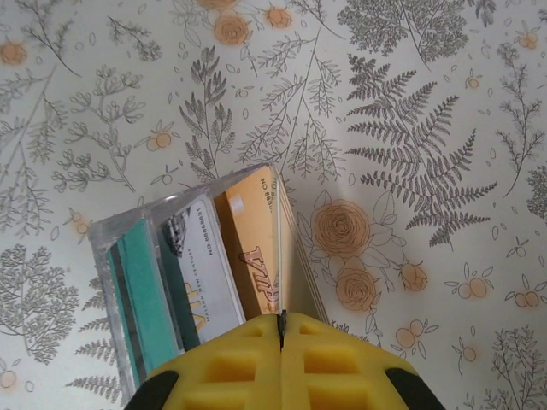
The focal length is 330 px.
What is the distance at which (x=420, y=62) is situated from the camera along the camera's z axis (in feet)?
0.857

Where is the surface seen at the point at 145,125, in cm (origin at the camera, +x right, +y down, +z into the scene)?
(-9.3, -5.6, 23.7)

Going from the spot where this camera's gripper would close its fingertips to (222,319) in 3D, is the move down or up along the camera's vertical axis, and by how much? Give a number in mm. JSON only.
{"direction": "down", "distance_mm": 20}

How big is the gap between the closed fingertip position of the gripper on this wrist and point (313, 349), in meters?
0.023

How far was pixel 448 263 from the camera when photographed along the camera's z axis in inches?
8.84

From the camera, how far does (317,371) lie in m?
0.072

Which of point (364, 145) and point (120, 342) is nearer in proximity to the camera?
point (120, 342)

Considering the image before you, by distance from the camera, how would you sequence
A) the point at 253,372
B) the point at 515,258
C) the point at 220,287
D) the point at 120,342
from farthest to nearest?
the point at 515,258, the point at 120,342, the point at 220,287, the point at 253,372

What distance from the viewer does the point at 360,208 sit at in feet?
0.756

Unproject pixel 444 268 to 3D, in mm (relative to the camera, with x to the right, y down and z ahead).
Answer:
(113, 43, 224)

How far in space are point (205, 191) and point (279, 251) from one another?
0.157 ft

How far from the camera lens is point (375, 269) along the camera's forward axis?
0.221 meters

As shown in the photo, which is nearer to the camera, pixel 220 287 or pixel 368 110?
pixel 220 287

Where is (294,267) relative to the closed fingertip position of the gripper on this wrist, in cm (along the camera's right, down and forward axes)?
(0.7, -0.6, 6.2)

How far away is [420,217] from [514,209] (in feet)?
0.233

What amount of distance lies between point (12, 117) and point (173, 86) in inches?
4.53

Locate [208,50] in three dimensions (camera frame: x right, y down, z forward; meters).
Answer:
(-0.052, -0.118, 0.254)

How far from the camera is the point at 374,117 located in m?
0.248

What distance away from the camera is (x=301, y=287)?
0.155m

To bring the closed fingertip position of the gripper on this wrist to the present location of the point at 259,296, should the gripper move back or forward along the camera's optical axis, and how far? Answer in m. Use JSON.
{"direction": "forward", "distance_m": 0.074}

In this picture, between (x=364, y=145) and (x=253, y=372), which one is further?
(x=364, y=145)

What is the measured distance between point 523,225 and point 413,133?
3.96 inches

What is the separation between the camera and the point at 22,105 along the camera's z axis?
23.6cm

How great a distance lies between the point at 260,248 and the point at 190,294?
0.047m

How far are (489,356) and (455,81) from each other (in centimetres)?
20.0

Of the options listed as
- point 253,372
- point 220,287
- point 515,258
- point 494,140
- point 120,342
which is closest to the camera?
point 253,372

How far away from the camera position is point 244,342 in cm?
7.4
